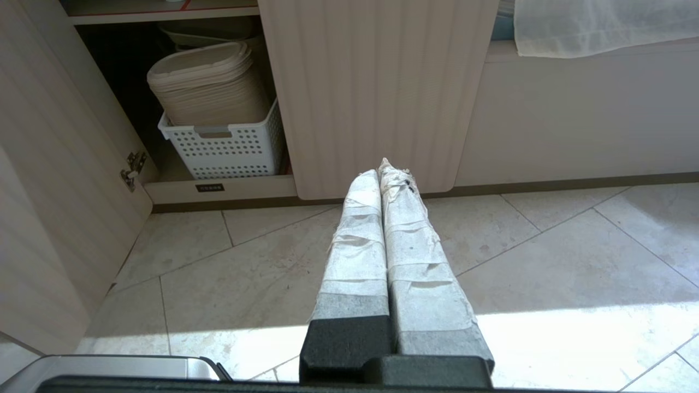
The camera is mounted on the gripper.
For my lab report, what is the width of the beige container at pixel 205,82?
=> 22.9 centimetres
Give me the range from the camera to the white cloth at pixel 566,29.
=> 66.6 centimetres
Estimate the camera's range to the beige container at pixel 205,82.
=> 73.7 centimetres
